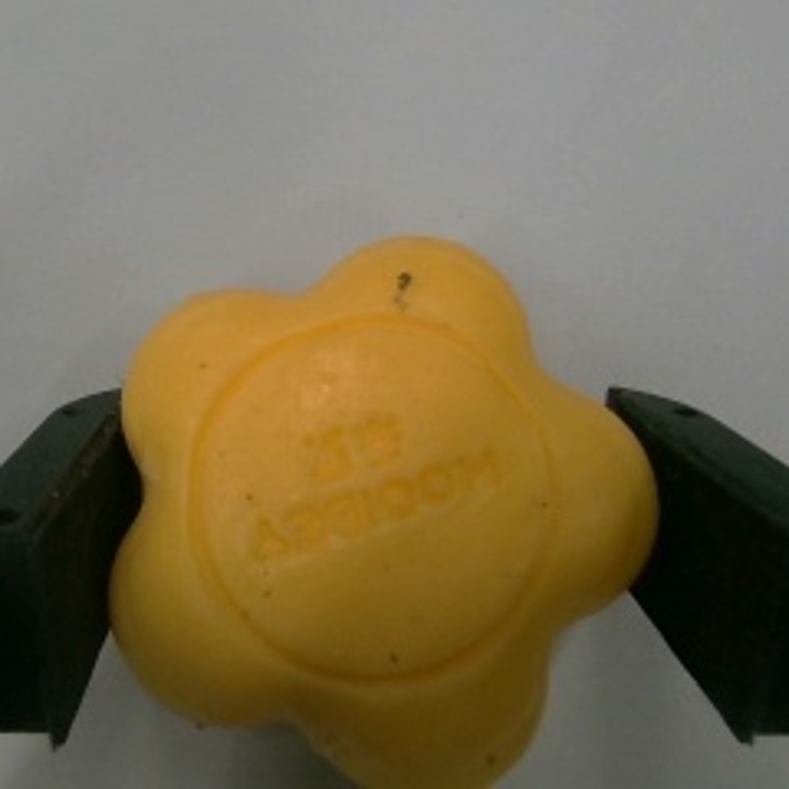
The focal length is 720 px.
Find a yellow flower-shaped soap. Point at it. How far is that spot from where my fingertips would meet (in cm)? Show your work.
Where the fingertips would meet: at (353, 442), depth ≈ 11.4 cm
Yellow flower-shaped soap: at (396, 517), depth ≈ 6.4 cm
Ahead = object depth − fingertip depth = 6.4 − 11.4 = -5.0 cm
Right of the fingertips ≈ 0.0 cm
Down from the fingertips ≈ 0.4 cm
Distance = √(ahead² + right² + down²) = √((-5.0)² + 0.0² + 0.4²) = 5.0 cm
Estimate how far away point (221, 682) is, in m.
0.064
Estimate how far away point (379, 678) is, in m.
0.063
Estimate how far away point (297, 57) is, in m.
0.126
